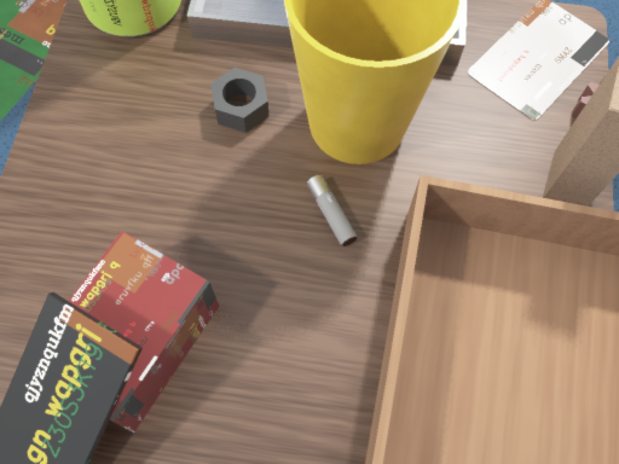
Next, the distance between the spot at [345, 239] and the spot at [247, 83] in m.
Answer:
0.118
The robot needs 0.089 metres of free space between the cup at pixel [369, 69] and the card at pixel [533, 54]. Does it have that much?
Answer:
no
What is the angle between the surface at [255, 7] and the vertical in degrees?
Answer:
90
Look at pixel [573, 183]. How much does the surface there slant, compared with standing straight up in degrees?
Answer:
0
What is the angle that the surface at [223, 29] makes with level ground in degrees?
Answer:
90
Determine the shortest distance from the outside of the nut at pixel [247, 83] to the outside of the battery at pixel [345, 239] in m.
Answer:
0.052
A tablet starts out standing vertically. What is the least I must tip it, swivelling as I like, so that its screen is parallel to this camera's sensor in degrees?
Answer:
67
